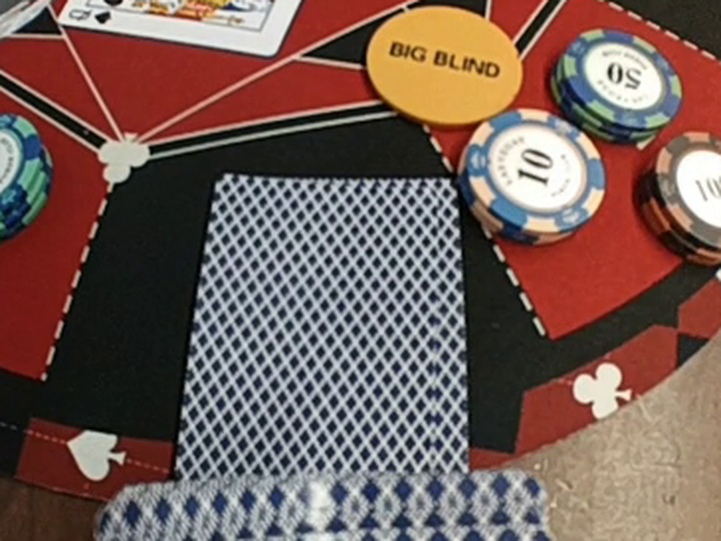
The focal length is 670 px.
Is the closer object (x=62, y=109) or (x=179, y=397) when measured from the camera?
(x=179, y=397)

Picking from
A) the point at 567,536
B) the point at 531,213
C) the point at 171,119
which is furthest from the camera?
the point at 171,119

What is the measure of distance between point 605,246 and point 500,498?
0.128m

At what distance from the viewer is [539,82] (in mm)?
203

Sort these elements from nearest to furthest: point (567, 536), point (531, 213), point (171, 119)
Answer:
point (567, 536), point (531, 213), point (171, 119)

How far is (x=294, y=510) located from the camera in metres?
0.064

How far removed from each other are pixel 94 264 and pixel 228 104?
6.4cm

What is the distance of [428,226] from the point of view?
17.9 cm

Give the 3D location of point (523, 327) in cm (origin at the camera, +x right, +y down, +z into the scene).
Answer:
(4.3, 1.5, 17.1)

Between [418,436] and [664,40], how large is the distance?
165mm

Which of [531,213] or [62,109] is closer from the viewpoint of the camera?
[531,213]

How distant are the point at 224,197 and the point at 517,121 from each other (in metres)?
0.085

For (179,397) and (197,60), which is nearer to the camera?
(179,397)

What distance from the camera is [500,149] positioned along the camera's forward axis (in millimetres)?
181

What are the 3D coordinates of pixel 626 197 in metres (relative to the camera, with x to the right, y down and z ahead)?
(0.079, -0.023, 0.187)

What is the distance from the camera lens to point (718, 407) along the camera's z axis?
165mm

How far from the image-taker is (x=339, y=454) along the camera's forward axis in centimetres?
15.5

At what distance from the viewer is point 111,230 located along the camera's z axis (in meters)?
0.181

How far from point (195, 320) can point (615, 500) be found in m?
0.119

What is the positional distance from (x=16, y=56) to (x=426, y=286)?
165 millimetres

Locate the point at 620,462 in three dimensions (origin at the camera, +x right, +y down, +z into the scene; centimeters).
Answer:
(6.8, 4.9, 15.9)

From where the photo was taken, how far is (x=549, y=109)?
0.651 ft

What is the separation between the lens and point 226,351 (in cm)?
16.4
